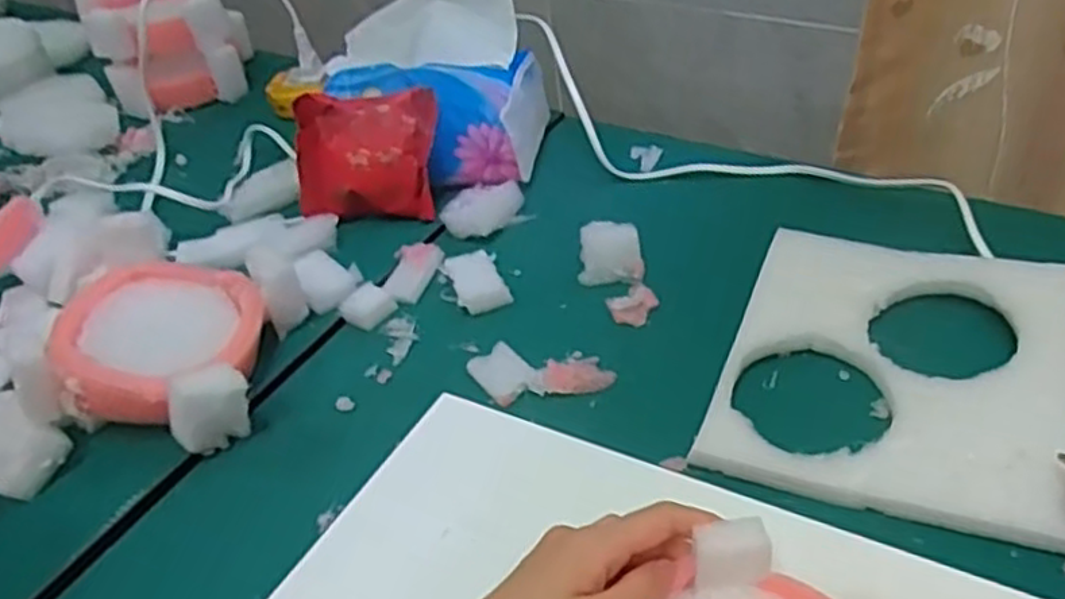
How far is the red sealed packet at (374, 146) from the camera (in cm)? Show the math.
Opposite edges: (294, 144), (432, 144)
Real span ≈ 9.4 cm
Apparent span = 432 − 294 = 138 px
Focal length ≈ 870 px
Depth = focal length × real span / apparent span = 870 × 9.4 / 138 = 59.3 cm
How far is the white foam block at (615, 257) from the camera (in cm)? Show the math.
Opposite edges: (579, 254), (642, 254)
Real span ≈ 4.0 cm
Apparent span = 642 − 579 = 63 px
Depth = focal length × real span / apparent span = 870 × 4.0 / 63 = 55.2 cm
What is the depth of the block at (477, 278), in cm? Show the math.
Opposite edges: (462, 254), (489, 311)
Real span ≈ 4.0 cm
Apparent span = √((489 − 462)² + (311 − 254)²) = 63 px
Depth = focal length × real span / apparent span = 870 × 4.0 / 63 = 55.2 cm
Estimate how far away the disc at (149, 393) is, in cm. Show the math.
Opposite edges: (46, 344), (259, 344)
Real span ≈ 12.0 cm
Apparent span = 259 − 46 = 213 px
Depth = focal length × real span / apparent span = 870 × 12.0 / 213 = 49.0 cm
